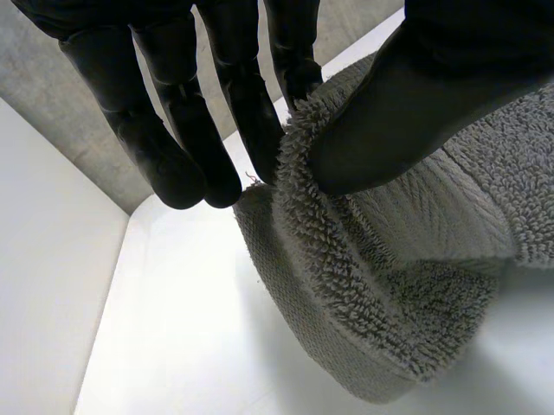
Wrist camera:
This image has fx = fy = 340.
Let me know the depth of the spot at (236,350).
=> 27.7 centimetres
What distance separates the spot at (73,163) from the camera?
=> 61.9 centimetres
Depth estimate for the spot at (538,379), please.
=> 15.8 centimetres
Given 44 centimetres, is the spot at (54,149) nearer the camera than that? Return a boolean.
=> false
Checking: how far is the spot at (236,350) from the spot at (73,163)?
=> 52.4 centimetres
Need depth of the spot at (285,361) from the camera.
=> 24.7 centimetres
